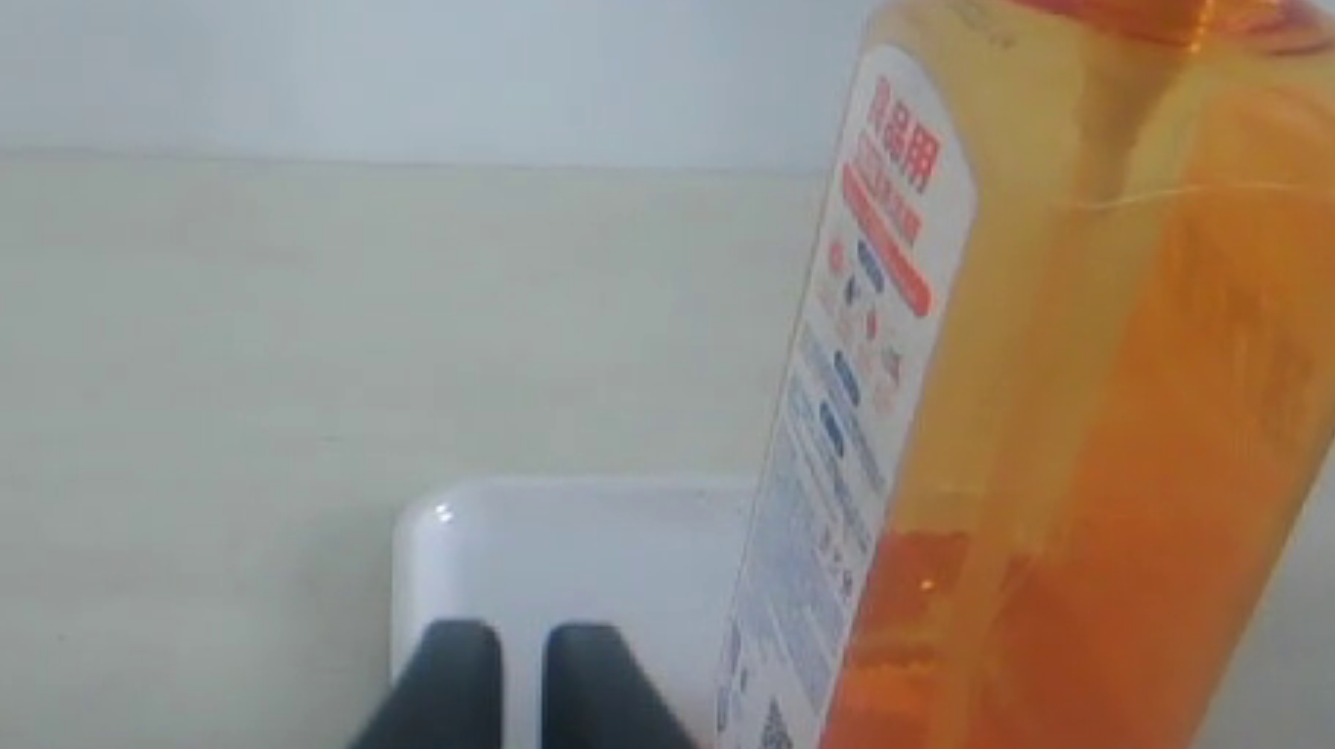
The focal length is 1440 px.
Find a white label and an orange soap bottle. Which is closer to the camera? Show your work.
White label: pixel (844, 399), depth ≈ 27.5 cm
Orange soap bottle: pixel (1105, 490), depth ≈ 24.6 cm
Depths: 24.6 < 27.5
Answer: orange soap bottle
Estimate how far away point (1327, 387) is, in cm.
23.6
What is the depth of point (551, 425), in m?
0.492
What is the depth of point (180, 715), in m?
0.370
